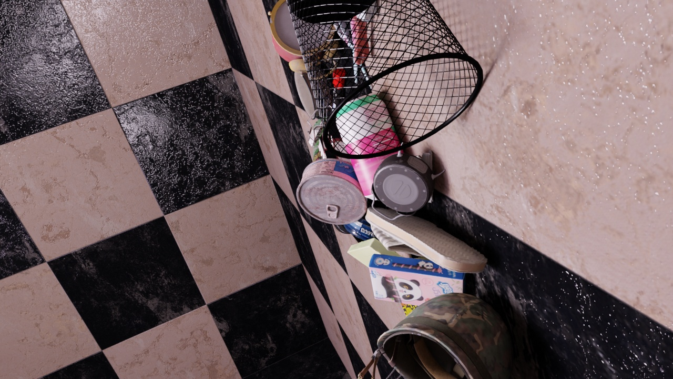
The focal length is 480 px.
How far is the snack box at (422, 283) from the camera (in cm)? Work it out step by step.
Edges: (370, 277), (463, 287)
Real size ≈ 15.5 cm
Size in pixels = √((463 - 370)² + (287 - 277)²) = 94 px
Depth = focal length × real size / size in pixels = 480 × 15.5 / 94 = 79.1 cm
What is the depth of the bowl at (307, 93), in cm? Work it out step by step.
Edges: (294, 60), (315, 118)
Real size ≈ 13.8 cm
Size in pixels = √((315 - 294)² + (118 - 60)²) = 62 px
Depth = focal length × real size / size in pixels = 480 × 13.8 / 62 = 106.8 cm
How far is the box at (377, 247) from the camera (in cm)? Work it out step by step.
Edges: (347, 250), (408, 255)
Real size ≈ 11.5 cm
Size in pixels = √((408 - 347)² + (255 - 250)²) = 61 px
Depth = focal length × real size / size in pixels = 480 × 11.5 / 61 = 90.5 cm
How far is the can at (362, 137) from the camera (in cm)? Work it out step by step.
Edges: (338, 111), (373, 199)
Real size ≈ 15.9 cm
Size in pixels = √((373 - 338)² + (199 - 111)²) = 95 px
Depth = focal length × real size / size in pixels = 480 × 15.9 / 95 = 80.3 cm
